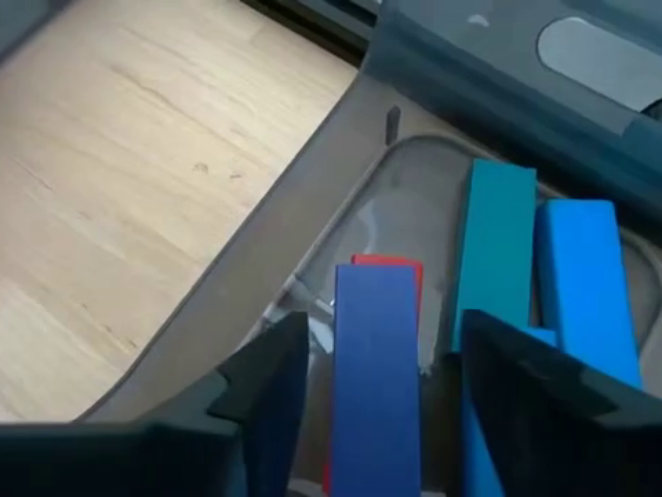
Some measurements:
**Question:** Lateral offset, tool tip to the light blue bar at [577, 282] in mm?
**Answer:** Right by 69 millimeters.

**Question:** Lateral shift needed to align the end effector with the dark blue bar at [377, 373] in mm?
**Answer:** Left by 1 millimeter.

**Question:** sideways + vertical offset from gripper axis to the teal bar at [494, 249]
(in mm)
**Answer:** Right by 42 millimeters and up by 2 millimeters.

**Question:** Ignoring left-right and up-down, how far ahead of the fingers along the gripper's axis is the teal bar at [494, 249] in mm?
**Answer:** Approx. 48 millimeters.

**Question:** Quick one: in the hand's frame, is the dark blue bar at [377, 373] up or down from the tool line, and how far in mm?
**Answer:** Down by 16 millimeters.

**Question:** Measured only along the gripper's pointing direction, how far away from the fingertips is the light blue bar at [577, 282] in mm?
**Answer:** Approx. 41 millimeters.

